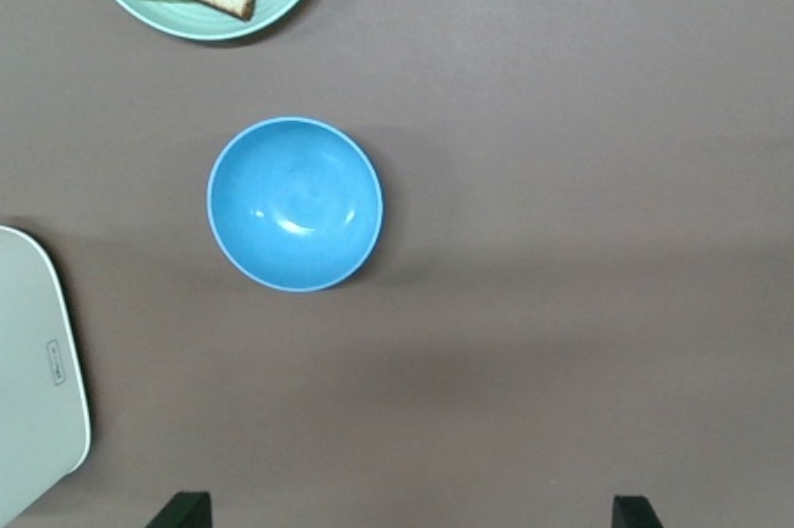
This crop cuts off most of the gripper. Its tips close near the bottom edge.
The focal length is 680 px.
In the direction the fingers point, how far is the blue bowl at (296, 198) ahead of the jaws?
about 40.2cm
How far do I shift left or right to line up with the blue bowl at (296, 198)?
12.4cm left
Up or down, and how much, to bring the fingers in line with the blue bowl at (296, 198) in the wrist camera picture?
7.3cm up
